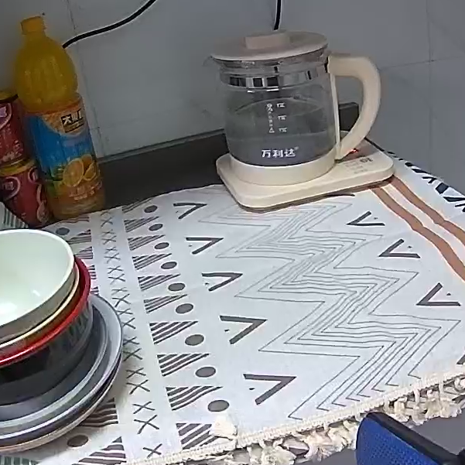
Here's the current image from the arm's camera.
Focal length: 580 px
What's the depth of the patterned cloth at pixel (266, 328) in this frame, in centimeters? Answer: approx. 52.4 cm
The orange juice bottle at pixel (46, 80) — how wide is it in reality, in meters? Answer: approx. 0.078 m
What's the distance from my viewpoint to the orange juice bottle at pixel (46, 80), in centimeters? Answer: approx. 66.7 cm
